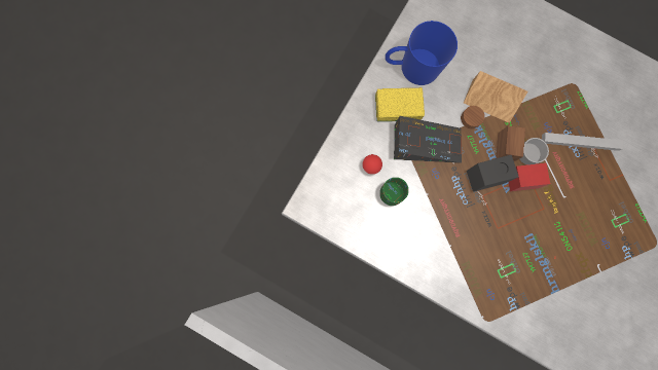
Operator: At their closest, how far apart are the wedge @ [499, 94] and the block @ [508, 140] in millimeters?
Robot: approximately 27 mm
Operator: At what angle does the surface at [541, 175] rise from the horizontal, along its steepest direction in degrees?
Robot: approximately 0°
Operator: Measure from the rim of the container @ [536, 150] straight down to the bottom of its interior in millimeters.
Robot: approximately 31 mm
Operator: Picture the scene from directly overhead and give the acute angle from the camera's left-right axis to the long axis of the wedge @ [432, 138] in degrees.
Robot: approximately 2°
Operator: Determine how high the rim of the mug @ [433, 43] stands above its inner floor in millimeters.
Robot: approximately 116 mm
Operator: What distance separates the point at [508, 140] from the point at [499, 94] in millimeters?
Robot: approximately 114 mm
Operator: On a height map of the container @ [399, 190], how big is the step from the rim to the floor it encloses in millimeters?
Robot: approximately 45 mm
